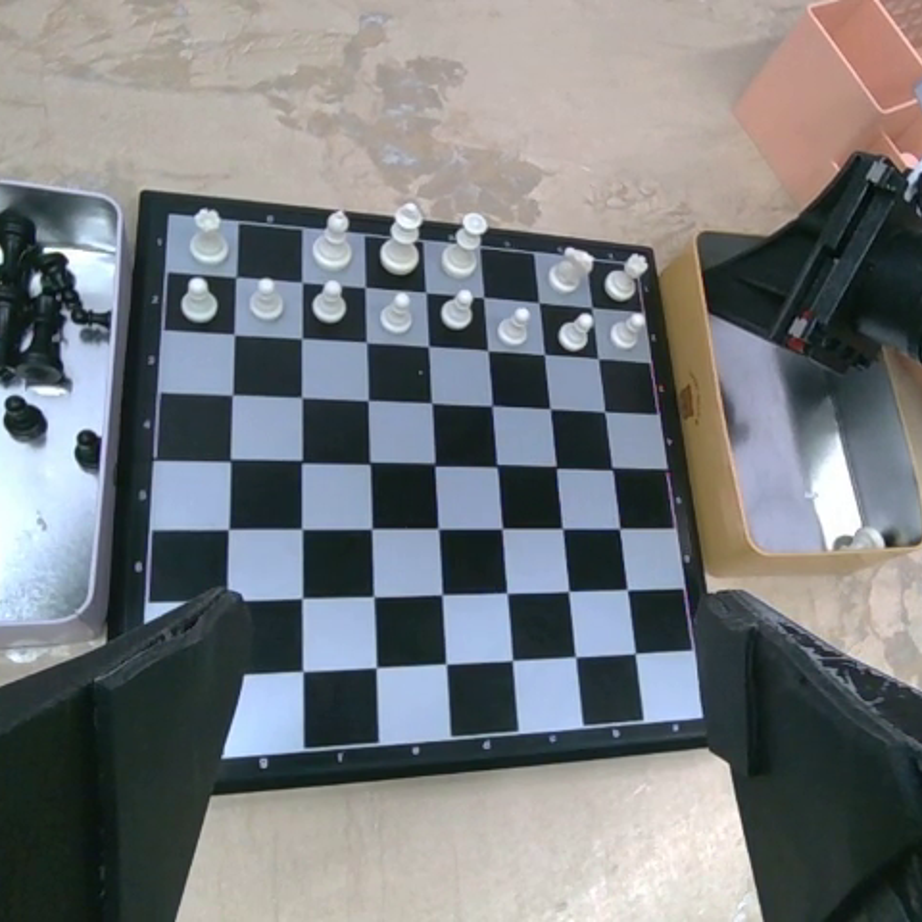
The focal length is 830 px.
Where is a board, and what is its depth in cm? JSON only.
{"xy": [419, 485], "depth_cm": 39.6}
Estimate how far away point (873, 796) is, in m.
0.082
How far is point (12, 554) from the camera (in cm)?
34.6
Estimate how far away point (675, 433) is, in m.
0.453
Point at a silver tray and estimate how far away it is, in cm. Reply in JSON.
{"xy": [6, 590], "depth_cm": 34.0}
